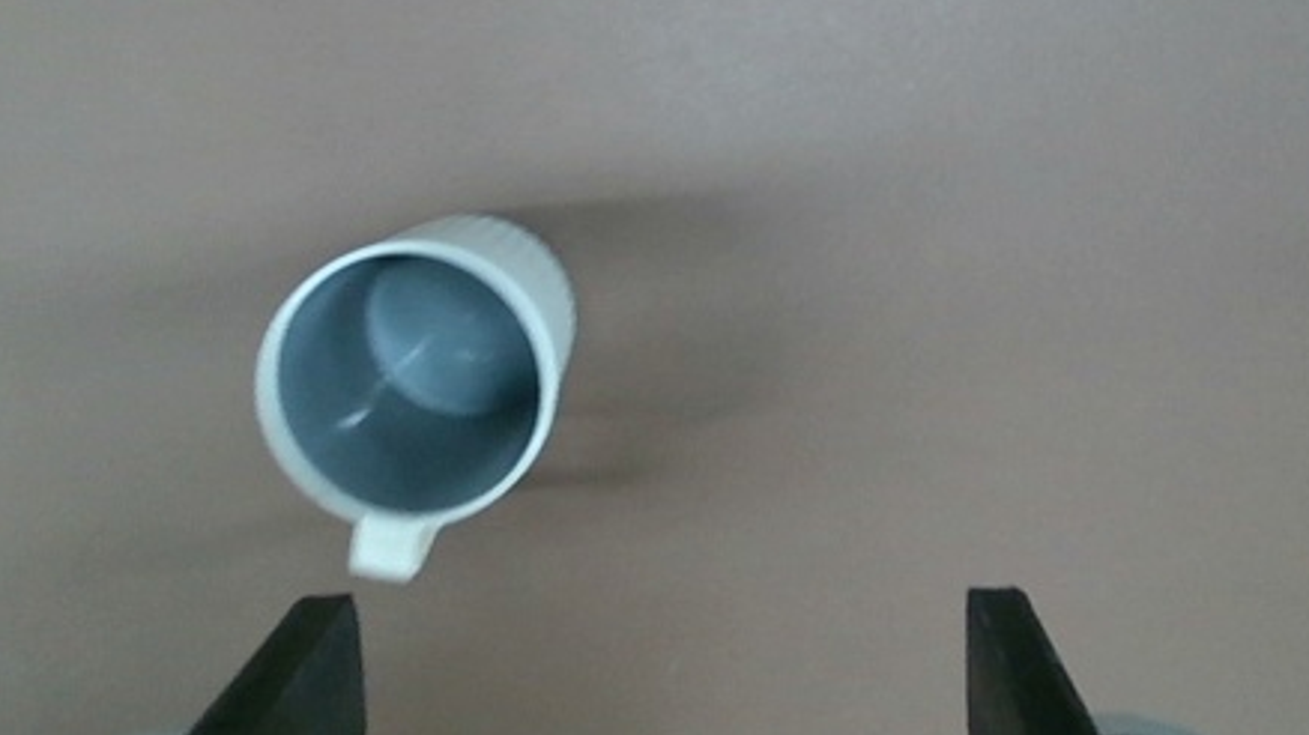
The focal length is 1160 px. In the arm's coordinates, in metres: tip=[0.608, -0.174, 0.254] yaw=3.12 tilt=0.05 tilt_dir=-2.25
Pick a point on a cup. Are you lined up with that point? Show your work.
Cup: at (410, 368)
Going straight down, the gripper lands at: (682, 310)
Gap right in the picture: about -0.099 m
Gap up in the picture: about -0.019 m
Picture right, in the arm's axes = (cos(yaw), sin(yaw)) = (cos(3.12), sin(3.12)) = (-1.000, 0.022)
Picture up, in the arm's axes = (-sin(yaw), cos(yaw)) = (-0.022, -1.000)
Move = gap right * picture right + gap up * picture up = -0.099 * (-1.000, 0.022) + (-0.019) * (-0.022, -1.000) = (0.099, 0.017) m
Goal = tip + move = (0.608, -0.174) + (0.099, 0.017) = (0.707, -0.157) m
Distance to move = sqrt(0.099^2 + 0.017^2) = 0.100 m
Lined up (within 0.02 m)? 0.100 >= 0.02, so no
